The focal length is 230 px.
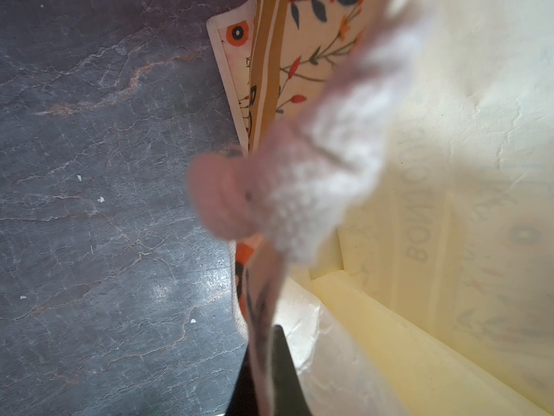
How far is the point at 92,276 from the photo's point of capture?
26.5cm

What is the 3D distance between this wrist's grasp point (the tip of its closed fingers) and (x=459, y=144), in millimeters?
225

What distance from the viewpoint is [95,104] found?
0.23m

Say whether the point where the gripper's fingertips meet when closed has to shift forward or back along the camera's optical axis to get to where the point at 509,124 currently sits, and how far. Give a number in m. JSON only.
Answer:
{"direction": "forward", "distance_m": 0.091}

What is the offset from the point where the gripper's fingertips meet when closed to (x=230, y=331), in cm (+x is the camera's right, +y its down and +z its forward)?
(-6.1, 11.3, 23.5)

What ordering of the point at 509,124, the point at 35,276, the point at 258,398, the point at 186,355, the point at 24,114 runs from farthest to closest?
the point at 186,355 > the point at 35,276 > the point at 24,114 > the point at 509,124 > the point at 258,398

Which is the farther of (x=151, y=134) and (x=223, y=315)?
(x=223, y=315)

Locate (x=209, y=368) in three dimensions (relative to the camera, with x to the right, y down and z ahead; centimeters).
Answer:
(-9.8, 21.5, 33.1)

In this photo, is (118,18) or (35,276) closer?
(118,18)

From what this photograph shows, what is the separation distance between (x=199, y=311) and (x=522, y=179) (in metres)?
0.35

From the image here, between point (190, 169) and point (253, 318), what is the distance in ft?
0.72

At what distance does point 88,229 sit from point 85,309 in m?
0.10

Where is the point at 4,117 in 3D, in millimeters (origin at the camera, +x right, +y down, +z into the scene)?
(-269, -83, 215)

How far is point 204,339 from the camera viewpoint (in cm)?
32.0

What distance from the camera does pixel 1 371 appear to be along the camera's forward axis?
258mm

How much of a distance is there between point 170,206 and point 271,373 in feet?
0.80

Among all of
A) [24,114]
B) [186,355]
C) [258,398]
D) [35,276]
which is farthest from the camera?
[186,355]

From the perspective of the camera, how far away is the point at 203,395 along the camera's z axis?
340 mm

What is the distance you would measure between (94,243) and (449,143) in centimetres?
37.8

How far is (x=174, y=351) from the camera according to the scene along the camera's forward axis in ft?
1.02

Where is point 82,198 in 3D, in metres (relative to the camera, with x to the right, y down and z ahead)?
(-0.216, -0.009, 0.247)

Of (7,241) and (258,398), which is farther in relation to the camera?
(7,241)

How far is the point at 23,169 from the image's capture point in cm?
22.7

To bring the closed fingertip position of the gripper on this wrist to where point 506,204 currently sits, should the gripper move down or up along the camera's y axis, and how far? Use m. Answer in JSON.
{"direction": "up", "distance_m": 0.053}

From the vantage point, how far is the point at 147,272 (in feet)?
0.93

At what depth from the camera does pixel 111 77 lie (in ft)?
0.77

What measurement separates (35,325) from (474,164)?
0.48 metres
